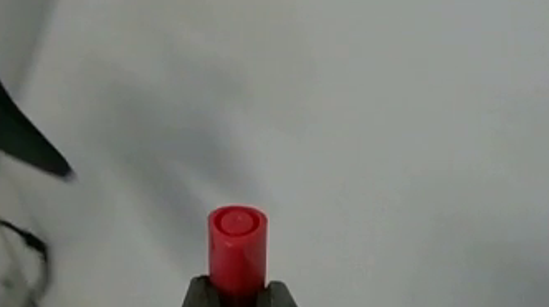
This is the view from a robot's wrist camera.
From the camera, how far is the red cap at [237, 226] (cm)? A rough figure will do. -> The red cap at [237, 226] sits about 13cm away.
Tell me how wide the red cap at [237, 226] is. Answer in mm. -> Something like 11mm.
